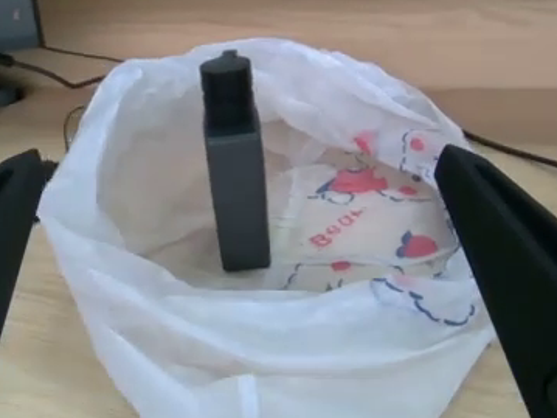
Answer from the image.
Please tell me whether the dark bottle at column 236, row 177 or the bag at column 177, row 356 is farther from the camera. Answer in a sentence.
Answer: Of the pair the dark bottle at column 236, row 177 and the bag at column 177, row 356, the one farther out is the dark bottle.
hey which is further back, point column 45, row 285 or point column 141, row 350
Answer in a sentence.
Answer: In this photo, of point column 45, row 285 and point column 141, row 350, the more distant one is point column 45, row 285.
Could you estimate how far point column 366, row 50 is from the camera (centimetres)? Answer in a sentence.
Answer: The z-distance from the camera to point column 366, row 50 is 59.3 cm.
Between point column 128, row 182 and point column 242, row 146, which is further from where the shot was taken? Answer in a sentence.
Answer: Comparing point column 128, row 182 and point column 242, row 146, the more distant object is point column 128, row 182.
So how far away from us is point column 107, row 243 in this picture (centimetres)? Answer in a sentence.
Answer: In this image, the depth of point column 107, row 243 is roughly 27.1 cm.
Length of the straight line joining the dark bottle at column 236, row 177 and the bag at column 177, row 356 (centimetres)? Answer in a sentence.
Answer: The estimated distance from the bag at column 177, row 356 to the dark bottle at column 236, row 177 is 11.4 cm.
Checking: how far is point column 199, row 381 from my camera right now (centimetres)? Answer in a sentence.
Answer: From where the picture was taken, point column 199, row 381 is about 24.3 cm away.
